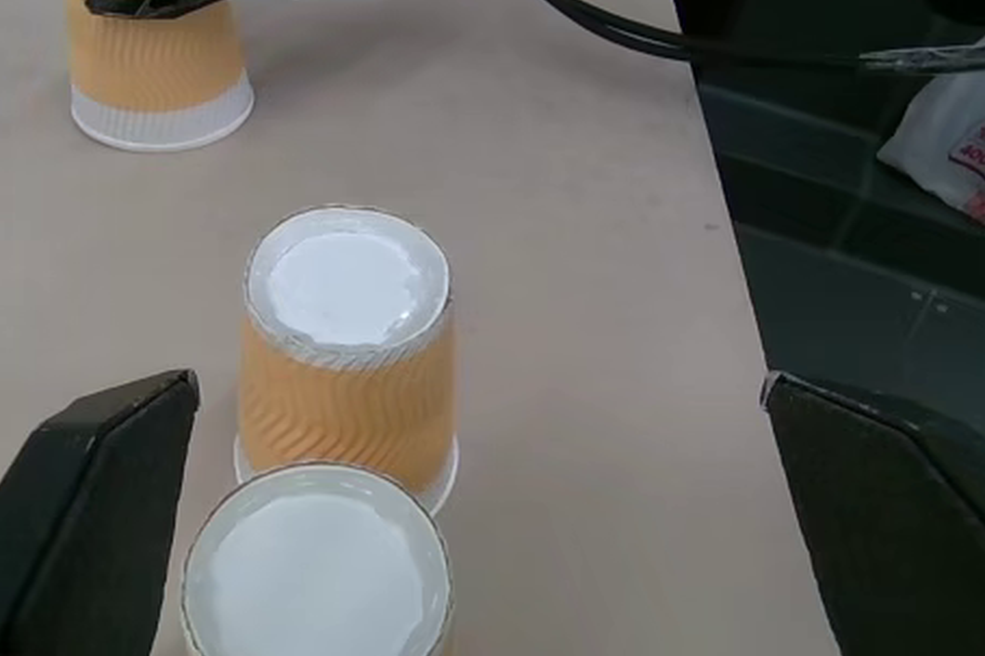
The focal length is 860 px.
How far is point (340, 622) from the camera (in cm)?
16.3
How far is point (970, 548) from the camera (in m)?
0.067
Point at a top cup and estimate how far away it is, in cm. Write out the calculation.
Pixel: (349, 382)
Edge pixels: (244, 355), (453, 362)
Size in pixels = √((453 − 244)² + (362 − 355)²) = 209 px
Real size ≈ 5.5 cm
Depth = focal length × real size / size in pixels = 860 × 5.5 / 209 = 22.6 cm
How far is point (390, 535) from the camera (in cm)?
17.2
